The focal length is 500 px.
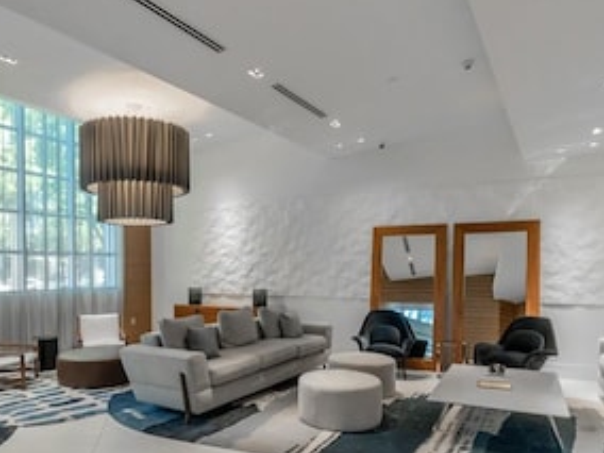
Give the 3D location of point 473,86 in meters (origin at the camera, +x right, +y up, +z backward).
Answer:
(1.75, 1.45, -5.39)

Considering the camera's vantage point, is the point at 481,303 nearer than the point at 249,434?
No

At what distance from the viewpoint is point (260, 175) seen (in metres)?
8.47

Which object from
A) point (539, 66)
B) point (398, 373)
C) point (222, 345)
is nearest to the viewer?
point (539, 66)

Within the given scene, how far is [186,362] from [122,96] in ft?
10.8

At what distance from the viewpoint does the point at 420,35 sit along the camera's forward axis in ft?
13.0

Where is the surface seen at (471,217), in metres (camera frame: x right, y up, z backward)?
(2.30, 0.11, -7.13)

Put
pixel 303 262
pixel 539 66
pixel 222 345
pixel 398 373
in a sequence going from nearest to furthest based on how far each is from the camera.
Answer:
1. pixel 539 66
2. pixel 222 345
3. pixel 398 373
4. pixel 303 262

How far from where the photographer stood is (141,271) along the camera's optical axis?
888 cm

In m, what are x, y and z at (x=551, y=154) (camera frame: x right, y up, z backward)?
(3.09, 0.89, -6.51)

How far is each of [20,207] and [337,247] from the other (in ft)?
15.4

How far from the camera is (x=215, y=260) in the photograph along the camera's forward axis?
875 centimetres

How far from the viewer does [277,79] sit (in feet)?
14.6

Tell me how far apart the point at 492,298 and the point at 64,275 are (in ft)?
20.5

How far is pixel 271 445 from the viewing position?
385 cm

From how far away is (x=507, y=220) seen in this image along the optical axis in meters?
6.93

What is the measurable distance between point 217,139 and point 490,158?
429 cm

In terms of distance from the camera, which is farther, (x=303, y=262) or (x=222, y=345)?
(x=303, y=262)

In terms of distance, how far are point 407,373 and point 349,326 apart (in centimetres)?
117

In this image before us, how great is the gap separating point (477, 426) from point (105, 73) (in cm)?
491

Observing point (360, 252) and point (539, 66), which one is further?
point (360, 252)

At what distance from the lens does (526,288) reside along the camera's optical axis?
673 cm

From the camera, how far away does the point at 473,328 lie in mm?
6935
